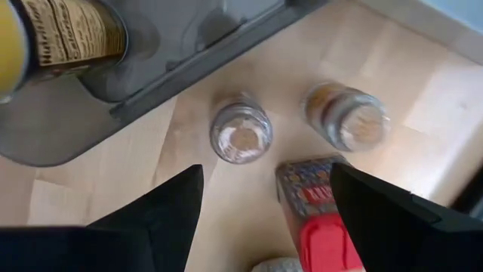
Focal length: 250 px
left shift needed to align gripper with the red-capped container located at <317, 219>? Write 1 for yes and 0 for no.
0

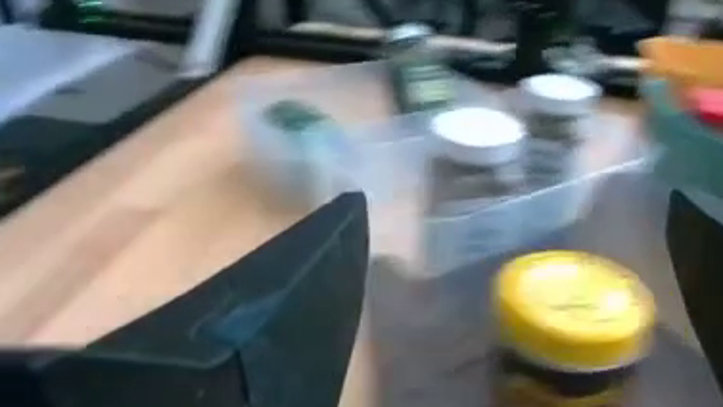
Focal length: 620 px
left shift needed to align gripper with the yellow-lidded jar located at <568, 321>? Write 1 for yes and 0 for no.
0

